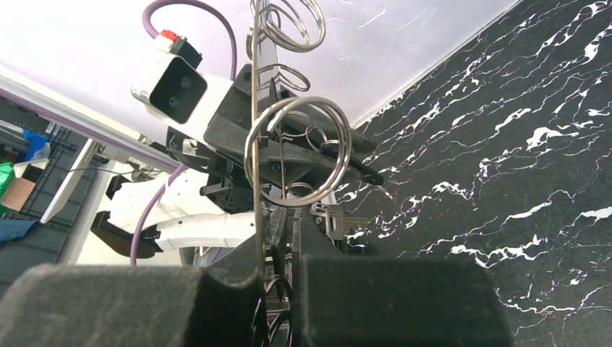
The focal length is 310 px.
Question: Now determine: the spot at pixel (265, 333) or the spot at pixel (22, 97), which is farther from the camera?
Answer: the spot at pixel (22, 97)

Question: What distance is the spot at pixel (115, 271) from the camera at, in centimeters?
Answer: 3.3 cm

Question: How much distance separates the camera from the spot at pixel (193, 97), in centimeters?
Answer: 24.5 cm

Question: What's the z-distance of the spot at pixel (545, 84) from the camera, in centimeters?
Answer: 45.8 cm

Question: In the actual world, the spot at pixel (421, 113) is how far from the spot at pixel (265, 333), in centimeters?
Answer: 60.6 cm

